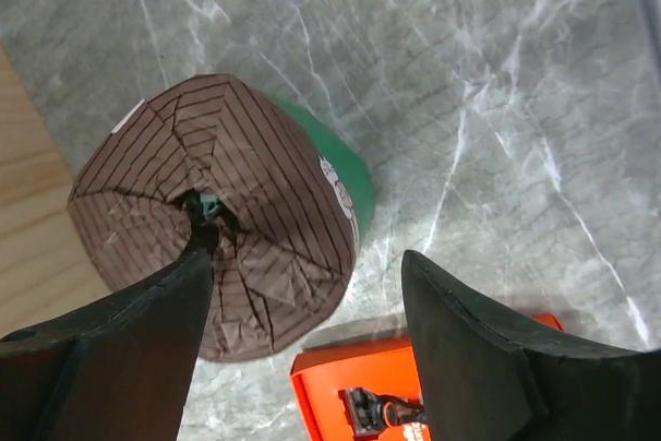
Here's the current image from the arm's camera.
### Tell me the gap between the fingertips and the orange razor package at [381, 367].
Around 0.16 m, I'd say.

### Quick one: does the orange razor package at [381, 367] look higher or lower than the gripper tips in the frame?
The orange razor package at [381, 367] is lower in the frame.

